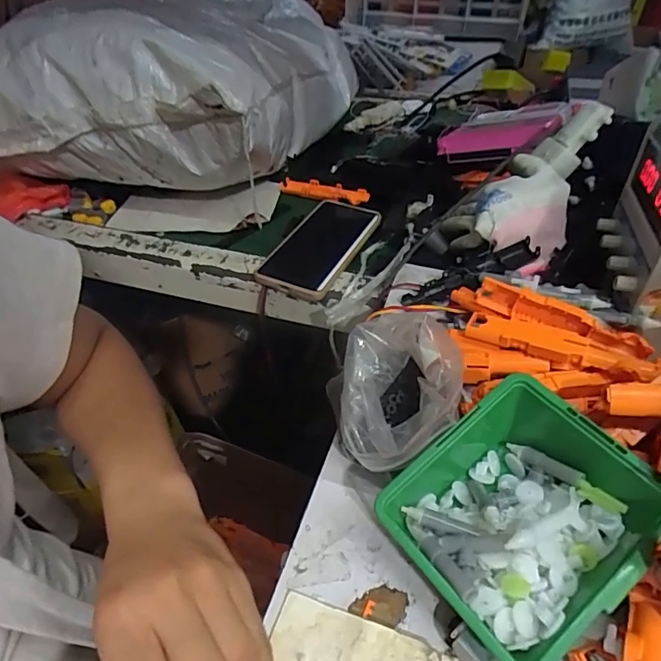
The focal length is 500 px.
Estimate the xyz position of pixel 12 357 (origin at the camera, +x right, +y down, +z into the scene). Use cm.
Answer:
(-18.1, 1.5, 28.1)

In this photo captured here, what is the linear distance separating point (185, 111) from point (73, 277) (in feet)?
0.76

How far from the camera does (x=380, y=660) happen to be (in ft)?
0.86

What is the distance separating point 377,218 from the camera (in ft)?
1.89

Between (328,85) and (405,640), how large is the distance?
0.66m

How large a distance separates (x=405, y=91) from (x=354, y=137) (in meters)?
0.20

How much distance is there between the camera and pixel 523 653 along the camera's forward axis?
9.29 inches

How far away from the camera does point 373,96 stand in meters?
0.89

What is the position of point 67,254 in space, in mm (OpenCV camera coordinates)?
(-163, -47, 308)

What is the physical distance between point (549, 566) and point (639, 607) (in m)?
0.04

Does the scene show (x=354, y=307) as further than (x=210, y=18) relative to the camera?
No

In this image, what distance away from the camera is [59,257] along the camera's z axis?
0.997ft

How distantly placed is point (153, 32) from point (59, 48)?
112 millimetres

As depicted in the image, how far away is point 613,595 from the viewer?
0.23 meters

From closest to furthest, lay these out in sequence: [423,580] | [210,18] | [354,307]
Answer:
[423,580], [354,307], [210,18]

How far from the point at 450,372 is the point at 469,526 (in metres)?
0.09

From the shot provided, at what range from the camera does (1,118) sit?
1.821 feet

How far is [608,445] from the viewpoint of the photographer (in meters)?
0.27

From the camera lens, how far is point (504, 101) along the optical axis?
748 mm

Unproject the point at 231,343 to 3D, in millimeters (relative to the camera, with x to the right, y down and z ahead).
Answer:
(-204, 27, 1017)

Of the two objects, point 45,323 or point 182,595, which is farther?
point 45,323

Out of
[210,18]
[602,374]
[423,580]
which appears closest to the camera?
[423,580]

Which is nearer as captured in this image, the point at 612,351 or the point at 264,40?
the point at 612,351
